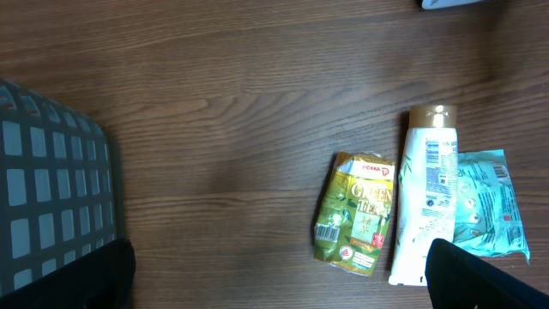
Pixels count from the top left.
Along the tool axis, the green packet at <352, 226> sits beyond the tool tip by 174 millimeters.
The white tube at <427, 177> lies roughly 274 millimeters from the fingertips.
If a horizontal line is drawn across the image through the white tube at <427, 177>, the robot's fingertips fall below it.
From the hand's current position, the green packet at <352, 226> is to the right.
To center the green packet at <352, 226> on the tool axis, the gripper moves 86 millimeters right and 135 millimeters down.
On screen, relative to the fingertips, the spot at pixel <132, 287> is lower.
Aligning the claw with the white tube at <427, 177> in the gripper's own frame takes 170 millimeters right and 86 millimeters down.
